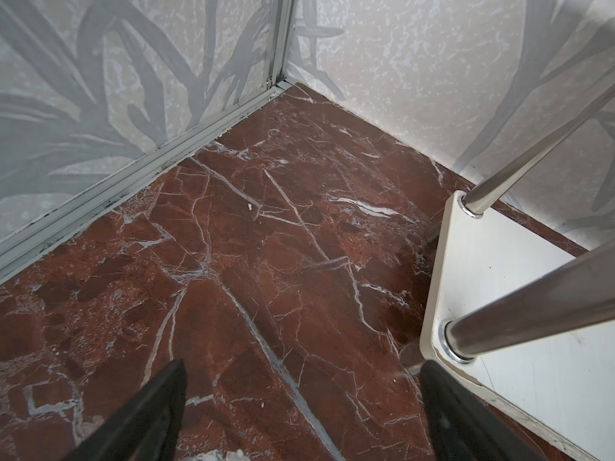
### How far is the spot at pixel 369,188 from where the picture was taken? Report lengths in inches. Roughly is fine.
15 in

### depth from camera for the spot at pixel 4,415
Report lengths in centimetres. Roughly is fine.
16 cm

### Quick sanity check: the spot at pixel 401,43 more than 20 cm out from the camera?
yes

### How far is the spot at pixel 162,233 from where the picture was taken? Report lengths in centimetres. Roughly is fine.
25 cm

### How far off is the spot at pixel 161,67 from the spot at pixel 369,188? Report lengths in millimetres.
304 mm

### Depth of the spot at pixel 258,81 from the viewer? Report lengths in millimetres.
507 mm

